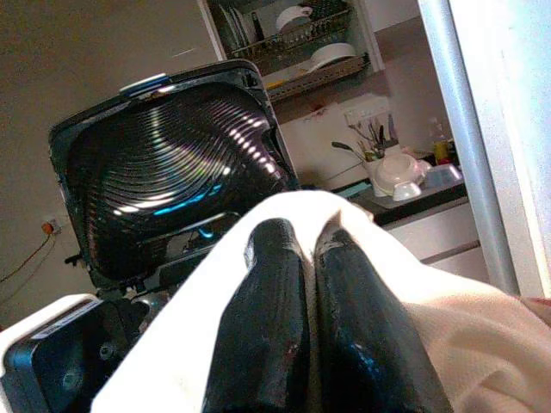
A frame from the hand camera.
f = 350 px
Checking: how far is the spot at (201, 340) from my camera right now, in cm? 9.2cm
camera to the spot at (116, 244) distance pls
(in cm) 78.8cm
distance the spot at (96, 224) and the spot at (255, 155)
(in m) 0.392m
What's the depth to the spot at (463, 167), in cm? 30.6cm
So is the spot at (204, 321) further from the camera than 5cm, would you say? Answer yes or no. Yes
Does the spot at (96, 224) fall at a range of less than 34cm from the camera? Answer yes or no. No
